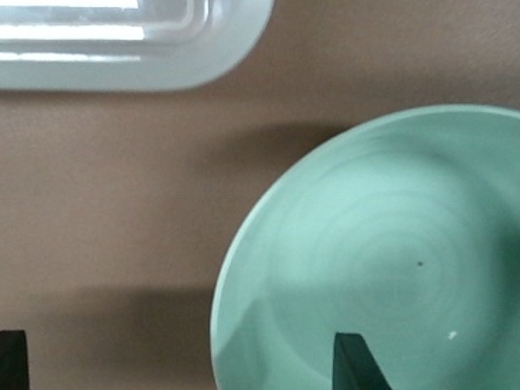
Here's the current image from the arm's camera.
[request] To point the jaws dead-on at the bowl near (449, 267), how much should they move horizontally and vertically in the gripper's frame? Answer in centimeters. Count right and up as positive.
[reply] (8.9, 2.5)
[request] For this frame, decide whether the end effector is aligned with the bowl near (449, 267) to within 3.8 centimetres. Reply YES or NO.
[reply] NO.
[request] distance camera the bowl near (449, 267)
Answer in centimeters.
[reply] 18.2
